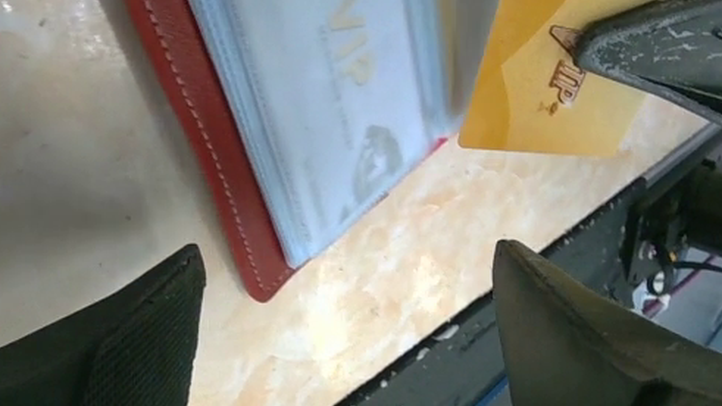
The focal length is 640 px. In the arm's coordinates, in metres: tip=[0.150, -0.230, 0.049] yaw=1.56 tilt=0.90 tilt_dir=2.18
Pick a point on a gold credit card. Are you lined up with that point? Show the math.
Gold credit card: at (575, 21)
Spot straight below the gripper: (271, 216)
Offset right in the picture ≈ 0.080 m
Offset up in the picture ≈ 0.046 m
Picture right, in the arm's axes = (cos(yaw), sin(yaw)) = (cos(1.56), sin(1.56)) = (0.011, 1.000)
Picture up, in the arm's axes = (-sin(yaw), cos(yaw)) = (-1.000, 0.011)
Move = offset right × picture right + offset up × picture up = 0.080 × (0.011, 1.000) + 0.046 × (-1.000, 0.011) = (-0.045, 0.081) m
Goal = tip + move = (0.150, -0.230) + (-0.045, 0.081) = (0.105, -0.149) m
Length of the move = √((-0.045)² + 0.081²) = 0.093 m
Lined up (within 0.02 m)? 0.093 ≥ 0.02, so no
